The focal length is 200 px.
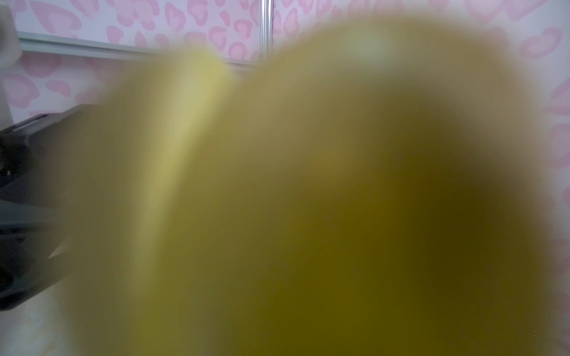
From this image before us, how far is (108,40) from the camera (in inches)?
18.41

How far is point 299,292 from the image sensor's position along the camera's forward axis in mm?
51

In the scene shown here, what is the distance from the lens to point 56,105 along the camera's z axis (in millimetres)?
449

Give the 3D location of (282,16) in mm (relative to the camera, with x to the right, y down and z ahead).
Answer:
(-4, -497, 651)

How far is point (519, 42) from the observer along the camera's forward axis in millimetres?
321

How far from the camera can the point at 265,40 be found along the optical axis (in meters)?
0.694

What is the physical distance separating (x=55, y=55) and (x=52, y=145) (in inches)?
18.78

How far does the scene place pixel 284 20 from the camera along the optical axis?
0.647 m

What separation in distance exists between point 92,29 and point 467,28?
76.7cm

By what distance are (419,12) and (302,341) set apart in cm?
57.0

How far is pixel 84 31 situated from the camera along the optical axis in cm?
44.0

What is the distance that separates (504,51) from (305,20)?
467mm

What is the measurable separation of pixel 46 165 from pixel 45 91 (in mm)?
483

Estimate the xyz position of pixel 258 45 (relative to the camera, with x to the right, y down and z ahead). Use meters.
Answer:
(-0.088, -0.444, 0.708)

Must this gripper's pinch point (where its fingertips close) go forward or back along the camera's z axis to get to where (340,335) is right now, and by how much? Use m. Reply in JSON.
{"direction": "back", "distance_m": 0.047}

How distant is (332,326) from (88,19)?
0.691 meters

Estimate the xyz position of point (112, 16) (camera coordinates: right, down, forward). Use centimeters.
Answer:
(-39.4, -35.1, 46.0)

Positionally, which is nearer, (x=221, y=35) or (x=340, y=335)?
(x=340, y=335)

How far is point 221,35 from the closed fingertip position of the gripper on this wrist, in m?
0.731

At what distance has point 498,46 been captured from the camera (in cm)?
33.8

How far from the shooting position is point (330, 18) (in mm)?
541
